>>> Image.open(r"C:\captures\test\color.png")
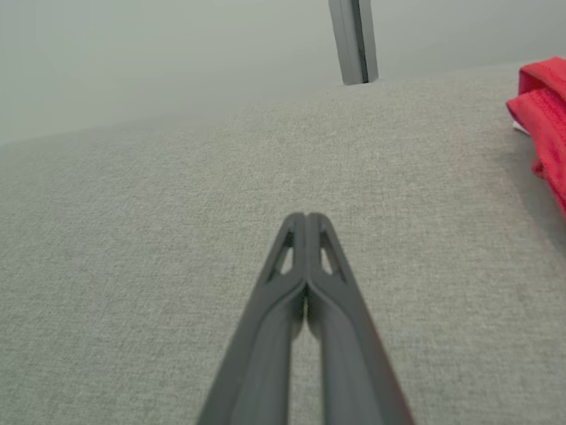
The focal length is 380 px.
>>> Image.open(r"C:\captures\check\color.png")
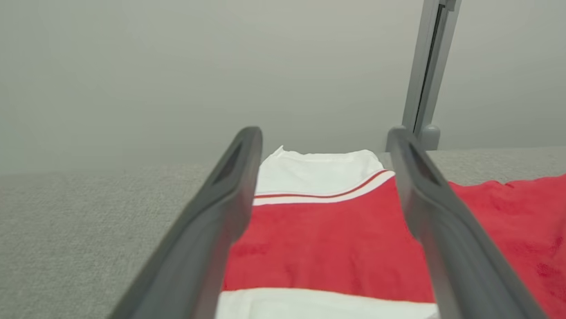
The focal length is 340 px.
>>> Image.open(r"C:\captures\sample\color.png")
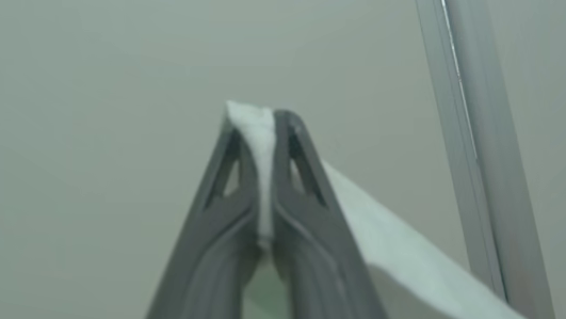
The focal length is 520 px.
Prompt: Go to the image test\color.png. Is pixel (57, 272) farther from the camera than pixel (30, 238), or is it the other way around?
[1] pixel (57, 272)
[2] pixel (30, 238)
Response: 2

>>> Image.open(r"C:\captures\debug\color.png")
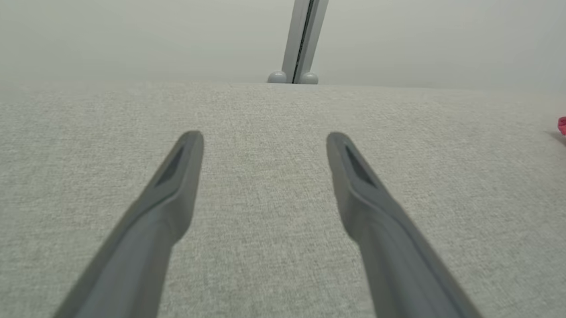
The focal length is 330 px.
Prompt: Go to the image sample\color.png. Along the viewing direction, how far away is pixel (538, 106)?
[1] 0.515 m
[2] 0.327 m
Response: 1

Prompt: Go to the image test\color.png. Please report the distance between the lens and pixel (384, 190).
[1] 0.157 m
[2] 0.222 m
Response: 2

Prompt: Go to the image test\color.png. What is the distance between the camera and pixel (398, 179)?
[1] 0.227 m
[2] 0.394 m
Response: 1

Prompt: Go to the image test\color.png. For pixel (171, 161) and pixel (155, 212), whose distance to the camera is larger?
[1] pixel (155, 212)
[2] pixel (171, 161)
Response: 2

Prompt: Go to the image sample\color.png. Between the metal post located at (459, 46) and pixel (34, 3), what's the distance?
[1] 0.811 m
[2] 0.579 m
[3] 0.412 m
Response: 3

